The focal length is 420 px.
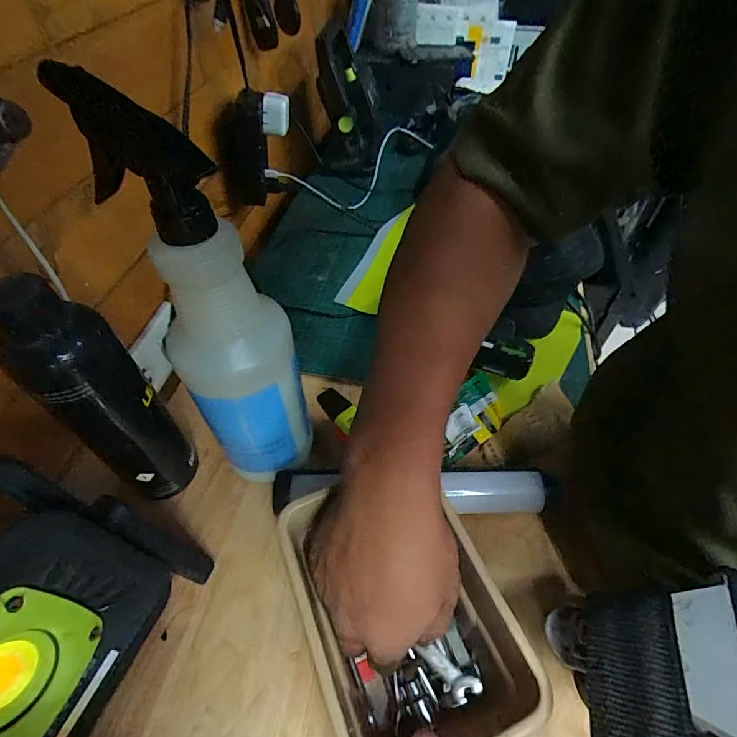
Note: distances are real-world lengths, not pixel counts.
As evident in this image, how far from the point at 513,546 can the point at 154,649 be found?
29.5 centimetres

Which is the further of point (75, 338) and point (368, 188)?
point (368, 188)

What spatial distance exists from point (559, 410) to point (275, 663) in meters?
0.341

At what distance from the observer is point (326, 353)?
487mm

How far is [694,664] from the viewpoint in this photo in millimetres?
185

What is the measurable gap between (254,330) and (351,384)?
211 millimetres

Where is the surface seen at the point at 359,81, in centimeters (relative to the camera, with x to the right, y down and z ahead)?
(-1.5, -48.5, 71.0)

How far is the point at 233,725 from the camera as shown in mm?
287

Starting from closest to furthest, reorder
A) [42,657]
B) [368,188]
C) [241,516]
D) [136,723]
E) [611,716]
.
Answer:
[611,716] < [42,657] < [136,723] < [241,516] < [368,188]

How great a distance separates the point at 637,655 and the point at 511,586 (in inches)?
6.01

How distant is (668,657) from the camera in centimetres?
19.1

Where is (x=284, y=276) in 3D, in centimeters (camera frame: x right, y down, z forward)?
(-11.5, -12.6, 57.3)

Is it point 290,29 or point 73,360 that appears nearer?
point 73,360

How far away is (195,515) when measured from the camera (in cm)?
38.4

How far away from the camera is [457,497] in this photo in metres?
0.357

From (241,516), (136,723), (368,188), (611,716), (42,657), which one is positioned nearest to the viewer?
(611,716)

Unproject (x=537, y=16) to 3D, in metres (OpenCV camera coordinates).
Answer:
(0.392, -0.817, 0.977)

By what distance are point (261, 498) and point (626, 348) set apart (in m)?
0.359

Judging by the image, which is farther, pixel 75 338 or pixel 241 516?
pixel 241 516

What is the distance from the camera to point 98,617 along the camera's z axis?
265mm

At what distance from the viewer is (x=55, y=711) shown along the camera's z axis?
0.244 metres

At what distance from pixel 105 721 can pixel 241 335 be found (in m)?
0.279

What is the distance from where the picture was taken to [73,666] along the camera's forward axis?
25.5cm
